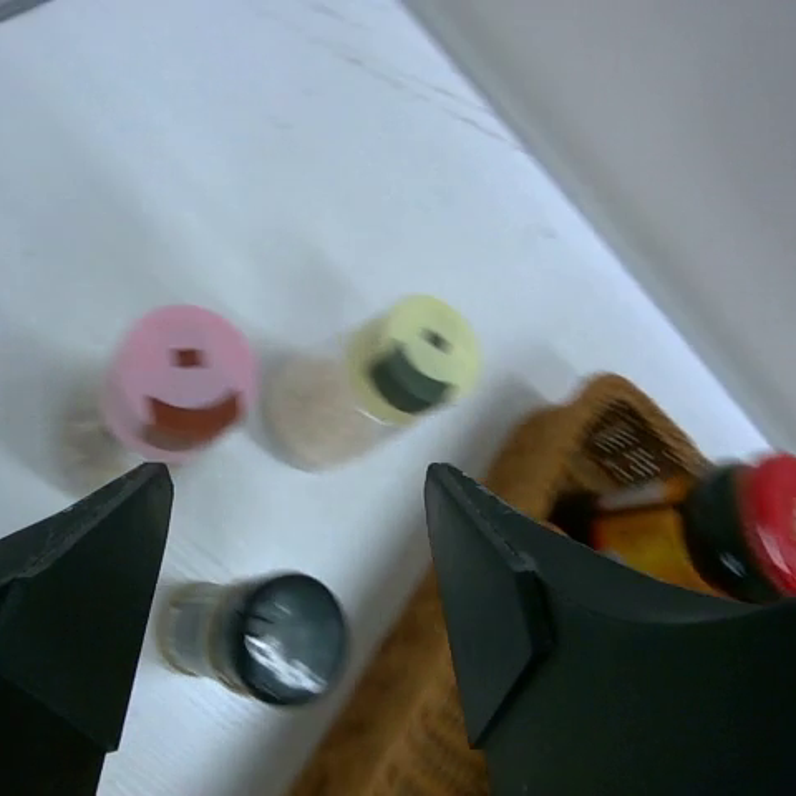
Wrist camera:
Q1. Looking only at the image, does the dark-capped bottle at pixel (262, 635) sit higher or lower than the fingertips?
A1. In the image, the dark-capped bottle at pixel (262, 635) appears lower than the fingertips.

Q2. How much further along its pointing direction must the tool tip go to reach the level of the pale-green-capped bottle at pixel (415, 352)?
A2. 9.6 centimetres or so.

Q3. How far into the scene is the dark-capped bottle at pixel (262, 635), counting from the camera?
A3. Maybe 20.0 centimetres.

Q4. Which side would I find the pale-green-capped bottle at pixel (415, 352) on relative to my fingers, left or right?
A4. Should be right.

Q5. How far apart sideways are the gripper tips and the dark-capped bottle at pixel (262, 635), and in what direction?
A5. About 1.2 centimetres to the left, I think.

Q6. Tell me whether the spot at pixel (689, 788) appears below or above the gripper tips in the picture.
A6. In the picture, the spot at pixel (689, 788) is below the gripper tips.

